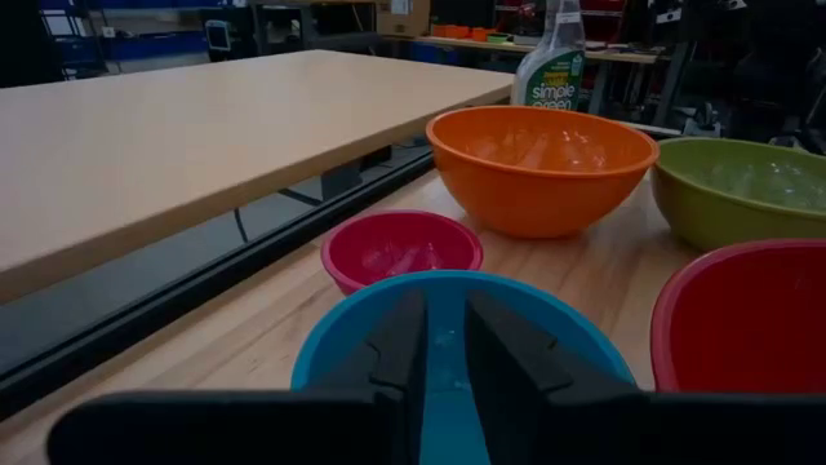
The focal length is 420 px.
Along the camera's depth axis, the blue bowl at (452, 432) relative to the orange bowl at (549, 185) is closer.
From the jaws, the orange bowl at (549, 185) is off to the right as seen in the photo.
